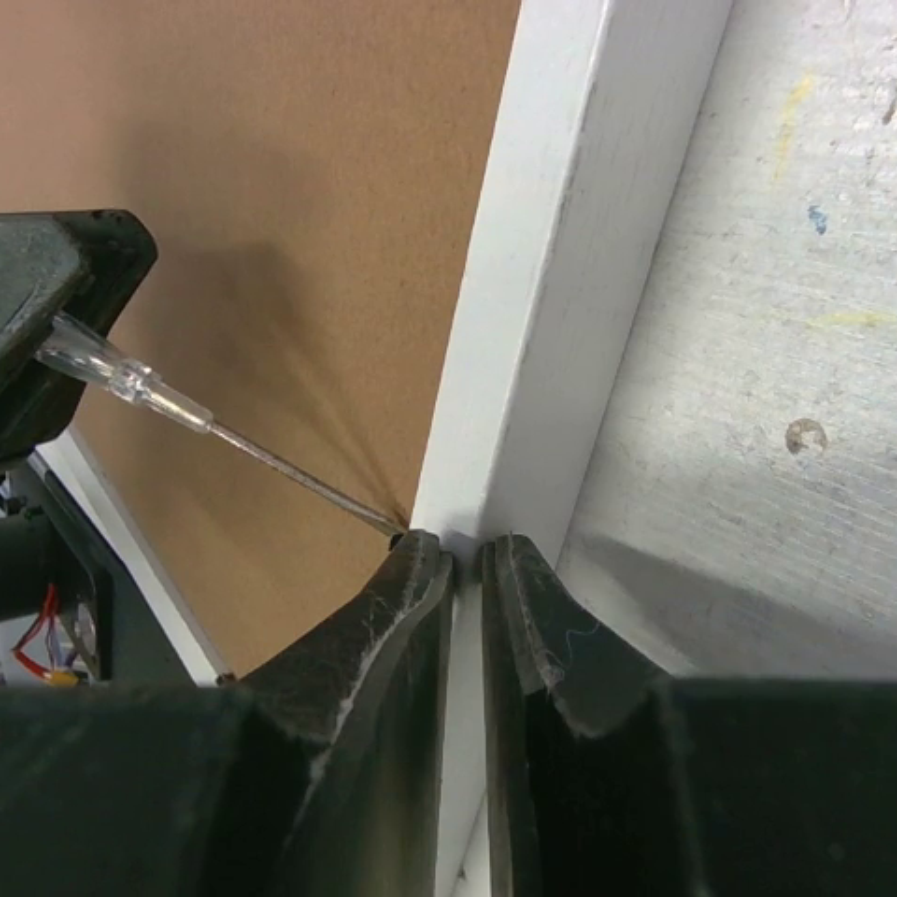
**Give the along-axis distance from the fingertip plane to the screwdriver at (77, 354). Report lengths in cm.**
I'd say 4.9 centimetres.

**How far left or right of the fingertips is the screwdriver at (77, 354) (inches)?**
Should be 3.4 inches left.

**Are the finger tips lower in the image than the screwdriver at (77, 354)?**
Yes.

